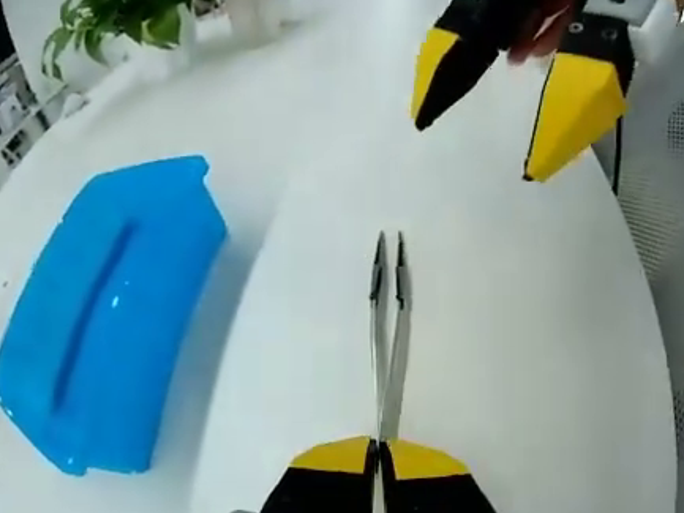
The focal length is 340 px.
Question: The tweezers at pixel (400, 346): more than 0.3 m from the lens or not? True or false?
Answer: false

